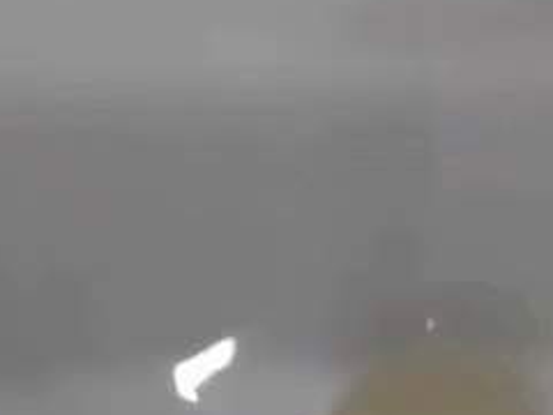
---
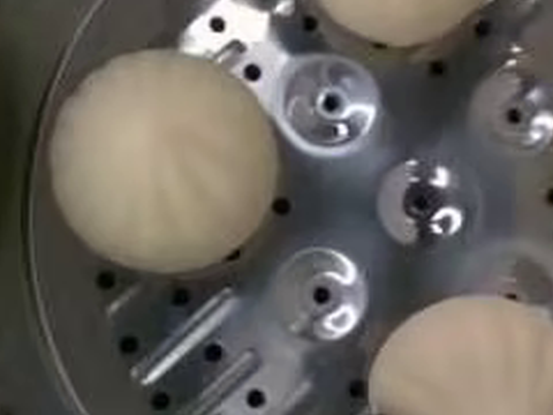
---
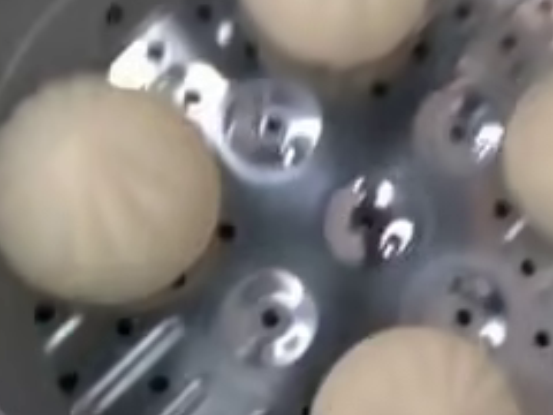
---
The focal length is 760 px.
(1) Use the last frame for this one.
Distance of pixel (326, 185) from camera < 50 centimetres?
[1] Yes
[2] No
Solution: 1
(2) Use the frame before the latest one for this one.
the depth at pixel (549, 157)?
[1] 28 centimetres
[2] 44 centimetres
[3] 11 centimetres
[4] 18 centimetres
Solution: 1
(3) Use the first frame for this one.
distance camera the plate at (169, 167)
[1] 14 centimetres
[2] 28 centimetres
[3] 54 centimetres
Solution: 2
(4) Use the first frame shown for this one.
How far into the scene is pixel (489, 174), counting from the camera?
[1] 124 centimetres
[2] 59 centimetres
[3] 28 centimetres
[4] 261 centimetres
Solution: 3
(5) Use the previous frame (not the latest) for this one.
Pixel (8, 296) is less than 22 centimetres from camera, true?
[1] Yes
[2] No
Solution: 2
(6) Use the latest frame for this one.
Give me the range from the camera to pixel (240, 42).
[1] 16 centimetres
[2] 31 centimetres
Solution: 2
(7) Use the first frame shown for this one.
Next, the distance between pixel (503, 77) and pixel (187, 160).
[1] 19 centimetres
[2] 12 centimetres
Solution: 2
